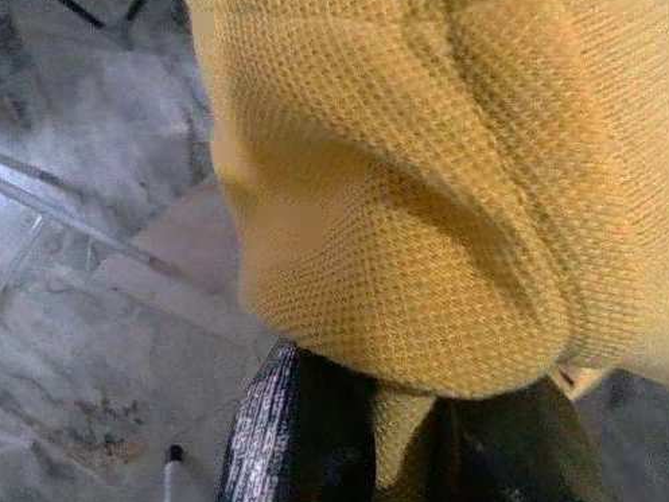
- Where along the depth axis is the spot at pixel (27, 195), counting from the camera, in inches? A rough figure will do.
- Approximately 36 inches.
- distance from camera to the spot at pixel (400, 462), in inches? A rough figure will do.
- Roughly 3 inches from the viewpoint.
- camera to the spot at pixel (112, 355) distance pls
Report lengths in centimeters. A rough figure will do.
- I'd say 101 centimeters.
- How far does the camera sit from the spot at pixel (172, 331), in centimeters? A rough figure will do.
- Estimated at 97 centimeters.
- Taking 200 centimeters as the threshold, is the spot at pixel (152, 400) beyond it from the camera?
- no
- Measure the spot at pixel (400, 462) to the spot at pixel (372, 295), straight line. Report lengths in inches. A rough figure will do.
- Around 1 inch.
